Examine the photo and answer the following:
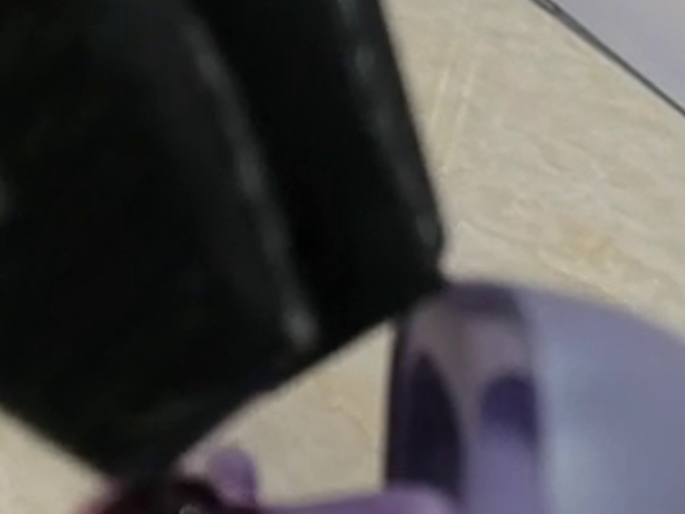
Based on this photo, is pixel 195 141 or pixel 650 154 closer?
pixel 195 141

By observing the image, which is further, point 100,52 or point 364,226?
point 364,226

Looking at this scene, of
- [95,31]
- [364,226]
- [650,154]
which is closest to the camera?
[95,31]

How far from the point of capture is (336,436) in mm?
513

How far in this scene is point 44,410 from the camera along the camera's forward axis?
65 mm

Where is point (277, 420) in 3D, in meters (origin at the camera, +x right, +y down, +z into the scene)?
(-0.025, 0.065, 0.514)

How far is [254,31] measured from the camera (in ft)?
0.24

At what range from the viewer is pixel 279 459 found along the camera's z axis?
496 millimetres

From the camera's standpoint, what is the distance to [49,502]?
45.4cm

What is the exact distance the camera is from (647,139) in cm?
77.5

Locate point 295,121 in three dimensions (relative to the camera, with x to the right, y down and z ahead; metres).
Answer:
(-0.003, -0.008, 0.076)

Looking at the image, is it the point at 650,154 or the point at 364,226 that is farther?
the point at 650,154

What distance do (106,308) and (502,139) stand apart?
0.69 metres

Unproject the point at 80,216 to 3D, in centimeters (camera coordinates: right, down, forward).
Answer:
(-1.2, -0.2, 6.0)

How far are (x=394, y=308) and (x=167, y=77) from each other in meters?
0.03

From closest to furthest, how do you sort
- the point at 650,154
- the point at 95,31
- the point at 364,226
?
the point at 95,31 → the point at 364,226 → the point at 650,154

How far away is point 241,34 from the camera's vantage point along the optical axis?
0.07 m

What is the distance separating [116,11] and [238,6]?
0.060 ft

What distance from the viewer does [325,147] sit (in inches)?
2.99

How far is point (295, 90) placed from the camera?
7.5 centimetres

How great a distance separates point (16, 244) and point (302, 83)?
0.069ft

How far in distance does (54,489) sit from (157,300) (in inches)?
16.45
